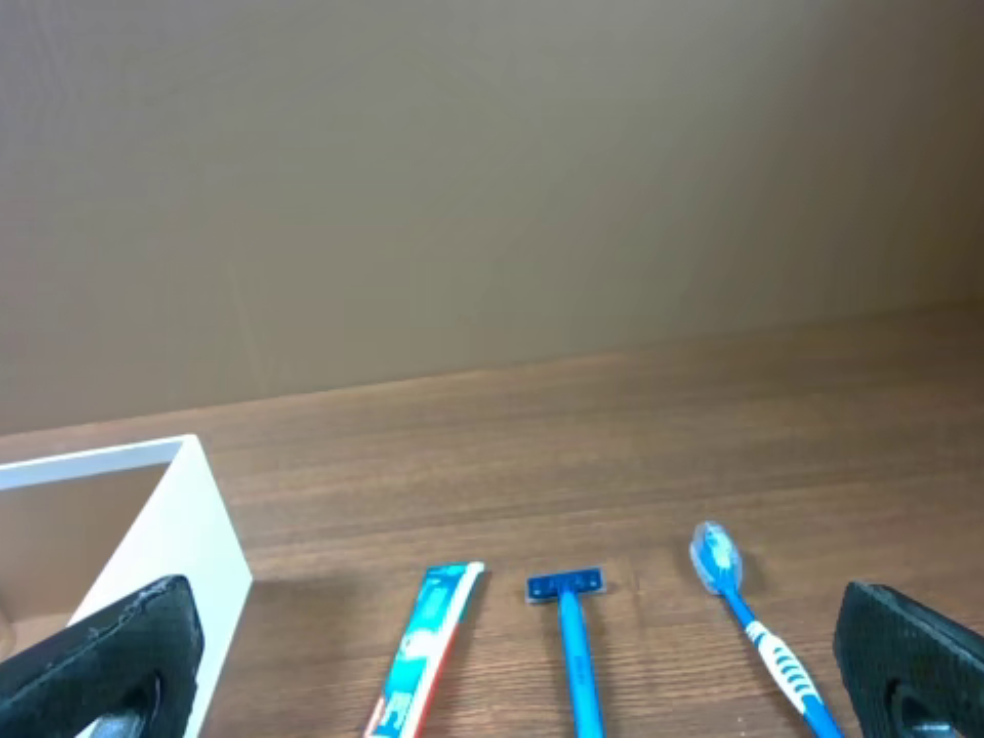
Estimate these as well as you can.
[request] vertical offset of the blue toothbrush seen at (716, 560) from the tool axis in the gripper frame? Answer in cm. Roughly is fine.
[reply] 16 centimeters down.
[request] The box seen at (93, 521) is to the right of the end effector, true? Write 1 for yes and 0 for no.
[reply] 0
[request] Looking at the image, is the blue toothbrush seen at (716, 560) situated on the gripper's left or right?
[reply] Right.
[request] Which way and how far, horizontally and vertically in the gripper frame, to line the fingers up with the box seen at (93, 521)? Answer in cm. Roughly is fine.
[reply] 24 centimeters left; 16 centimeters down.
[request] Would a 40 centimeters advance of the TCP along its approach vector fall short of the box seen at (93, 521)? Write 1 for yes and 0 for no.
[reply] 0
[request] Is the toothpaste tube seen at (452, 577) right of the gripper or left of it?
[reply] Left.
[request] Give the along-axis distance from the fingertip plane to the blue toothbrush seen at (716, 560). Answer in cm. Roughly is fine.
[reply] Approx. 20 centimeters.
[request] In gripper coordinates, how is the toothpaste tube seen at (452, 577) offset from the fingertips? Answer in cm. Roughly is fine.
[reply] 5 centimeters left; 18 centimeters down; 21 centimeters forward.
